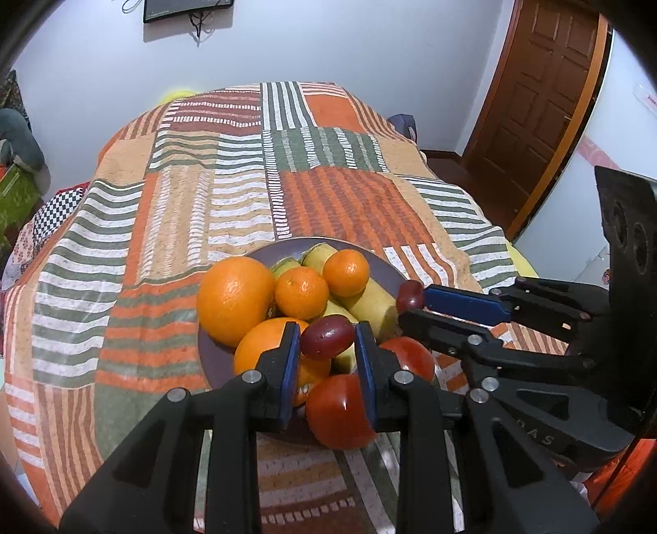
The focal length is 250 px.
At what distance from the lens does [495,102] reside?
1.356 metres

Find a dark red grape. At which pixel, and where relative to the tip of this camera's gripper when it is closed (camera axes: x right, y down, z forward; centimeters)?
(327, 337), offset (0.0, -0.2, -2.0)

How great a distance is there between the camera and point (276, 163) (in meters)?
0.371

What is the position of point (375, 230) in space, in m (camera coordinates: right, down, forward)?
(0.054, -0.040, 0.290)

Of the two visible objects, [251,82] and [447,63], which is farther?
[447,63]

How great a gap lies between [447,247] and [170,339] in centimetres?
32.4

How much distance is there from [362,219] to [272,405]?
10.15 inches

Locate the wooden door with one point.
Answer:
(534, 106)

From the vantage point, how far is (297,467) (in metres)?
0.132

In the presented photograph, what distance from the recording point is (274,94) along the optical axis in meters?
0.485

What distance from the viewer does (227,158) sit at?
0.353 meters

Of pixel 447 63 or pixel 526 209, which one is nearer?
pixel 526 209

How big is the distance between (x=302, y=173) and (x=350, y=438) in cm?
34.7

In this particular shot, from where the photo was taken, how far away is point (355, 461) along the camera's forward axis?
0.139m

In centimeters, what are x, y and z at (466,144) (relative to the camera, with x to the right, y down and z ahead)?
(120.2, -105.4, 180.2)

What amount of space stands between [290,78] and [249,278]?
1289mm

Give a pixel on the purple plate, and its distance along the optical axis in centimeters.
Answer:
(218, 357), 17.3 centimeters

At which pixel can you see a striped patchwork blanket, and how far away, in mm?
[185,196], 277 mm

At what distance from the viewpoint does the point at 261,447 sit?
13.8 centimetres

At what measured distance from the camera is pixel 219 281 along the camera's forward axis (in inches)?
6.15

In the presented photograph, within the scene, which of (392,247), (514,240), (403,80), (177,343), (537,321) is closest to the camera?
(537,321)
